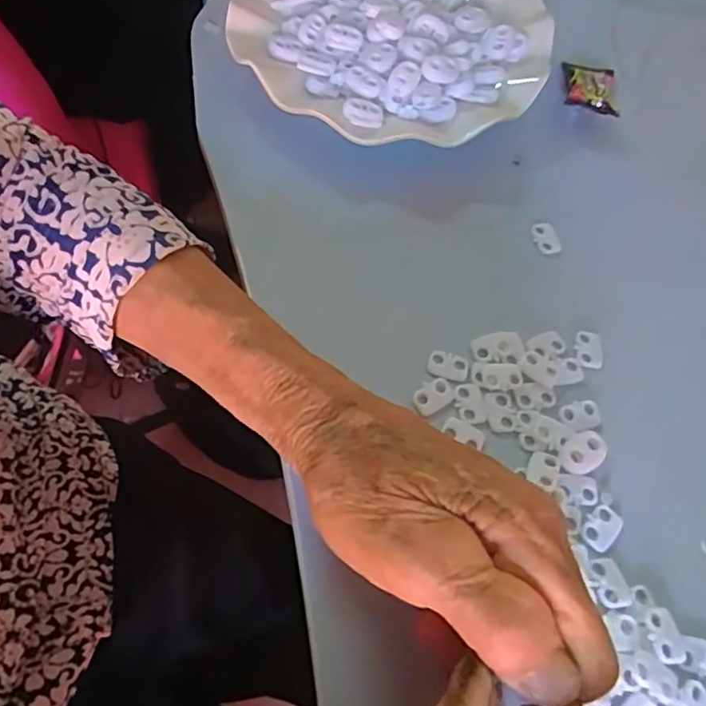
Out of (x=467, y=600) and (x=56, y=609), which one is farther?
(x=56, y=609)

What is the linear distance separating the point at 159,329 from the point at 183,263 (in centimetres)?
3.0

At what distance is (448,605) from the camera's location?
0.169 meters

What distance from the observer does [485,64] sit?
0.340 metres

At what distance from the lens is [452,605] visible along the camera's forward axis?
0.552ft

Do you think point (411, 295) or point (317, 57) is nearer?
point (317, 57)

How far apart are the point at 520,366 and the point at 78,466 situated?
0.270m

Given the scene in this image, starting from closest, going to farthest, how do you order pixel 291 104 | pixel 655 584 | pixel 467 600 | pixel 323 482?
pixel 467 600
pixel 323 482
pixel 655 584
pixel 291 104

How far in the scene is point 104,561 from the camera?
35.8 cm

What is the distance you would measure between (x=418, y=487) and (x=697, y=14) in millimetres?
418

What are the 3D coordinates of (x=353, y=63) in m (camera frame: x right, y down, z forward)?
(0.000, -0.160, 0.326)

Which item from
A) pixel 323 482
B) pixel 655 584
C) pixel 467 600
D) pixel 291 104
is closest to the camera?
pixel 467 600

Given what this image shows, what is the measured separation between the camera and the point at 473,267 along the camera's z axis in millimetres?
341

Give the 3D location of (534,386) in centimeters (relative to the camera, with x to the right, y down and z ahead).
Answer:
(8.2, 1.5, 28.2)

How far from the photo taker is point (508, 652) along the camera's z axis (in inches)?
6.51

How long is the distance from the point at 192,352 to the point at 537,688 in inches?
6.23

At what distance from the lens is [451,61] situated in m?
0.327

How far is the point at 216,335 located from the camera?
0.232 m

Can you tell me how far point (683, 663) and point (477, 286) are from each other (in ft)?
0.633

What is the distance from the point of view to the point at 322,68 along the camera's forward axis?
328 millimetres

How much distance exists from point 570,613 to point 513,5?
33.9cm

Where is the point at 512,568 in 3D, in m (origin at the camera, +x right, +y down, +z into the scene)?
(0.043, 0.058, 0.173)

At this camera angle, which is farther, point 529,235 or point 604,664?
point 529,235
